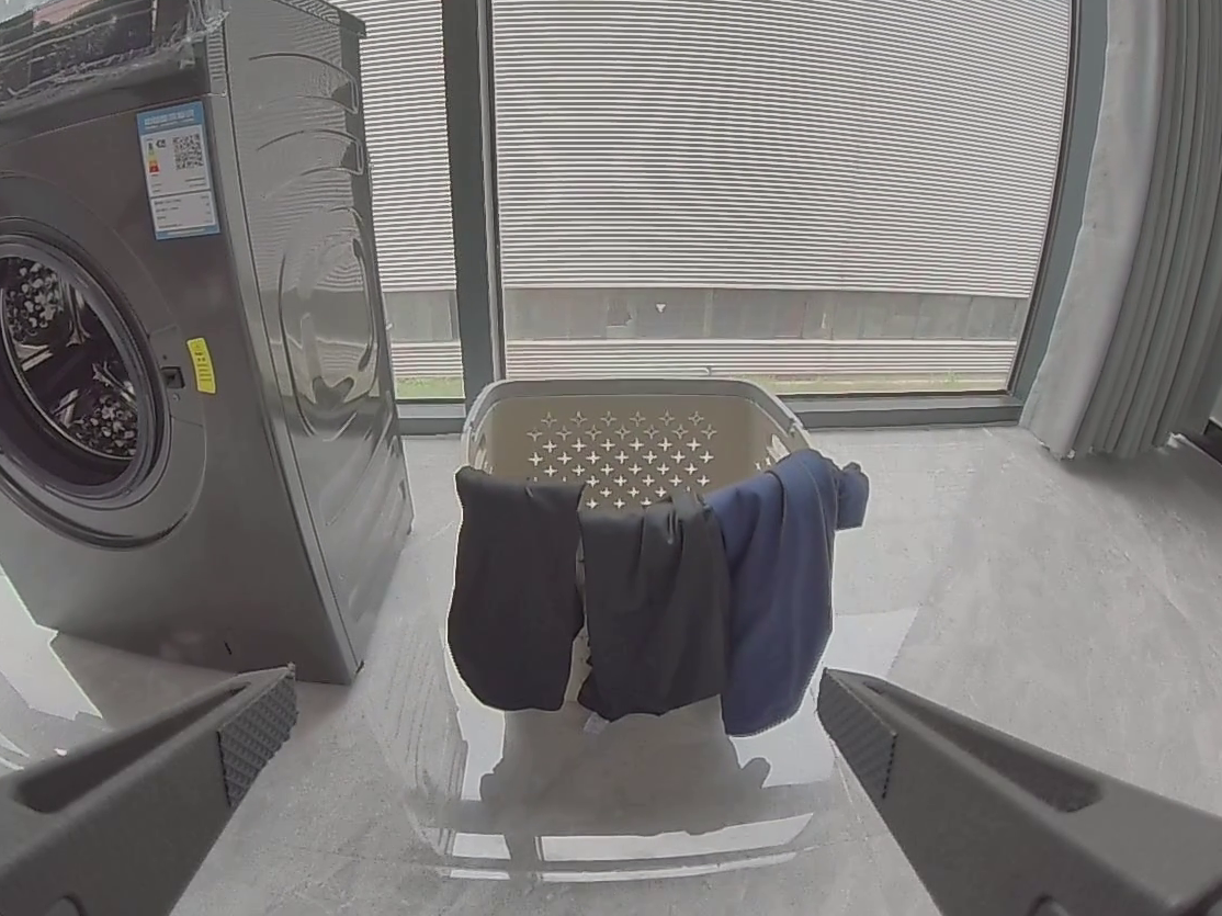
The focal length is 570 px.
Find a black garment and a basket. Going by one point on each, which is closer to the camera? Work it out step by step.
Black garment: at (515, 620), depth ≈ 53.3 cm
Basket: at (632, 439), depth ≈ 77.8 cm
Comparison: 53.3 < 77.8
Answer: black garment
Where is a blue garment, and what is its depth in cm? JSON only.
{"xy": [778, 521], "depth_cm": 50.2}
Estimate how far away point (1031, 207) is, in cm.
114.4
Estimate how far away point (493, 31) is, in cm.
102.9
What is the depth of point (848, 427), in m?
1.311
